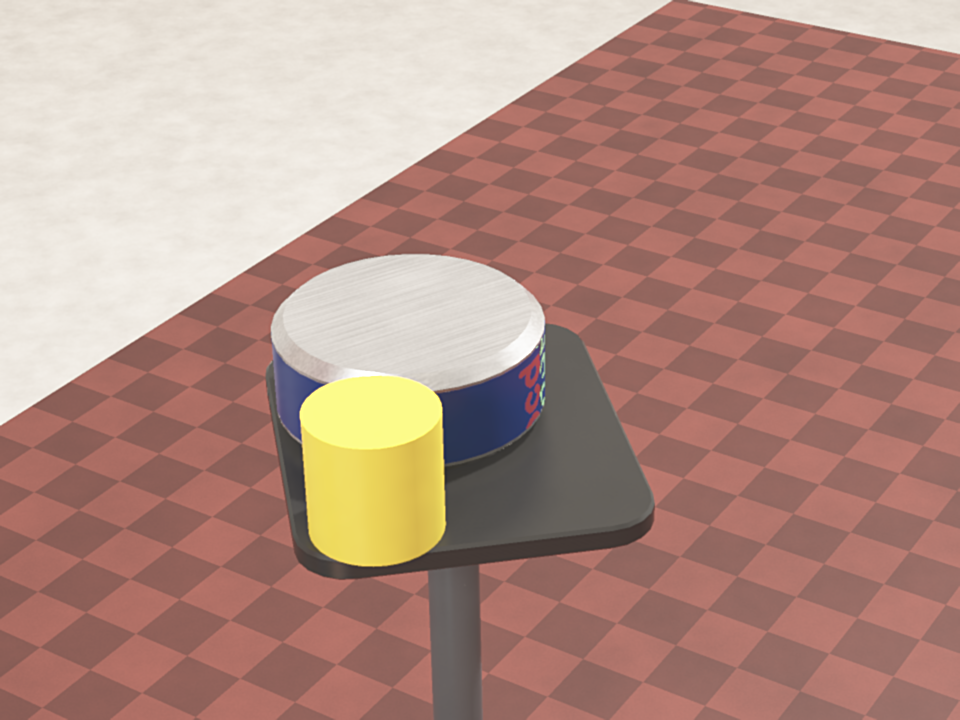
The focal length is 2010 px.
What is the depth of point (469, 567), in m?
0.648
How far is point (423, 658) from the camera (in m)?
0.866
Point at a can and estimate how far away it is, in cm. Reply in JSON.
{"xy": [419, 340], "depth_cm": 60.8}
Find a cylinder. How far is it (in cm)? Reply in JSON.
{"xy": [374, 469], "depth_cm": 55.1}
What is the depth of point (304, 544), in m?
0.577
